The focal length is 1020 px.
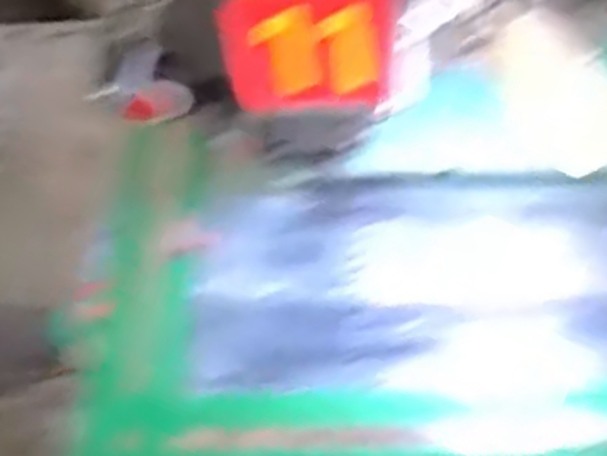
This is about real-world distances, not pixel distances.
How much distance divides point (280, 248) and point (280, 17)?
0.643 ft

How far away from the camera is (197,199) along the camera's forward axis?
1.994ft

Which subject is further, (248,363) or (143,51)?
(248,363)

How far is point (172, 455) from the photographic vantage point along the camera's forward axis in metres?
0.538

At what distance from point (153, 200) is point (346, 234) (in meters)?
0.117

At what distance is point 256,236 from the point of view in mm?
596

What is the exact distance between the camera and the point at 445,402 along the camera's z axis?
0.543 metres

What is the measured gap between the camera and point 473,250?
0.574 m

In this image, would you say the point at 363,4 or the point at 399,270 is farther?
the point at 399,270

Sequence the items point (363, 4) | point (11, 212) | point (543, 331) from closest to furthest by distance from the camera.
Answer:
point (363, 4) < point (543, 331) < point (11, 212)

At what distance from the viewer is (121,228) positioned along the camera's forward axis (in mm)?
606

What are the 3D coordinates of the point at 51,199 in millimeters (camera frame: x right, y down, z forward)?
(-150, -18, 623)

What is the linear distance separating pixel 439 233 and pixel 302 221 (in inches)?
3.16

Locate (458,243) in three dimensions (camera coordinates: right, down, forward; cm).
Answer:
(8.8, 0.9, 57.7)

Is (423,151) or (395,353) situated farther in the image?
(423,151)

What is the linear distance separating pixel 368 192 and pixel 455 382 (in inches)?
4.80

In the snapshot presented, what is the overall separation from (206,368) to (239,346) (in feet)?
0.071

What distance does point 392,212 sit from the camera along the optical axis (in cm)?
59.0

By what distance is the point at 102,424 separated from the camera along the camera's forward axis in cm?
54.6

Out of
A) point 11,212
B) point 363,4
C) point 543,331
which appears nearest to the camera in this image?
point 363,4

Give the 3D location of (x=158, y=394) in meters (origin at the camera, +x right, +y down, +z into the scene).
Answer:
(-0.076, 0.088, 0.555)

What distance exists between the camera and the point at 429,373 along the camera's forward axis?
1.807 feet

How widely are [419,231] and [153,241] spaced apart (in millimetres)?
154
